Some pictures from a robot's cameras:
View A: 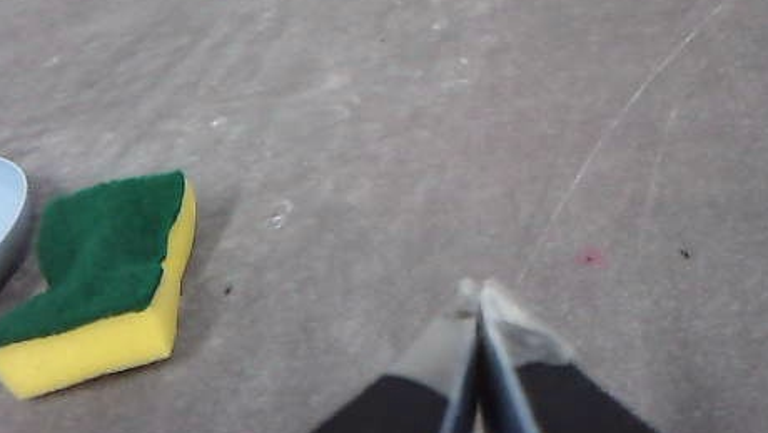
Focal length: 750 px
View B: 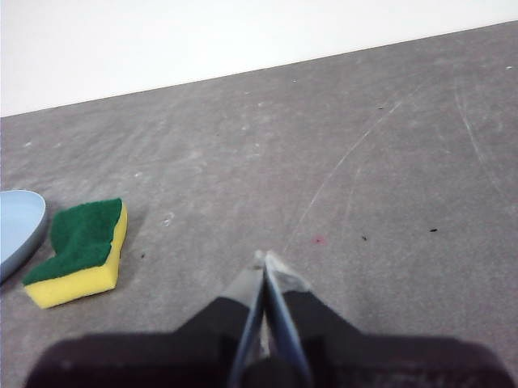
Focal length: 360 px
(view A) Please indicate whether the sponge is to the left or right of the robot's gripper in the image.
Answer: Left
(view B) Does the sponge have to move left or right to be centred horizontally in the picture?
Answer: Right
